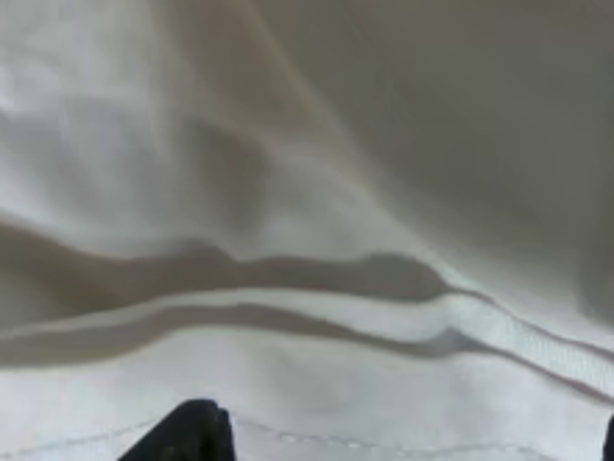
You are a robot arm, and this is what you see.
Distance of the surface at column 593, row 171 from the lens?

125 mm

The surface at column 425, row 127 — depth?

124 mm

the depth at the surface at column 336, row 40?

122 mm

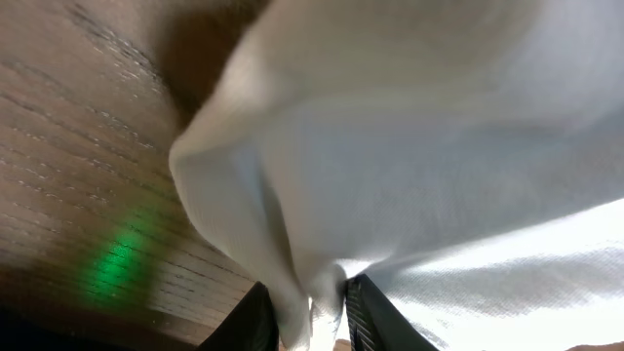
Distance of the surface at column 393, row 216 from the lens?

73 mm

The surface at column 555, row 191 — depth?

67 mm

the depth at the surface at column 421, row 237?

77 mm

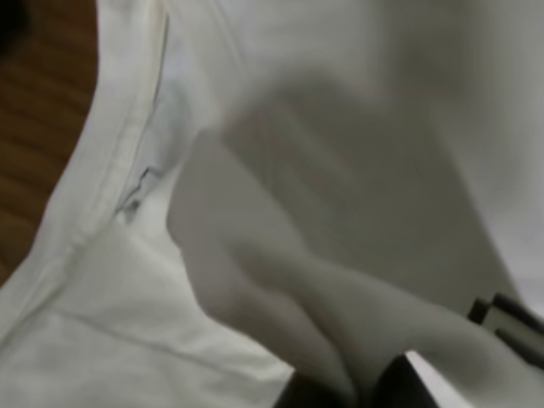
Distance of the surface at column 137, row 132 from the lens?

186 mm

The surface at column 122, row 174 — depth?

184 mm

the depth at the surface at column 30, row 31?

194 mm

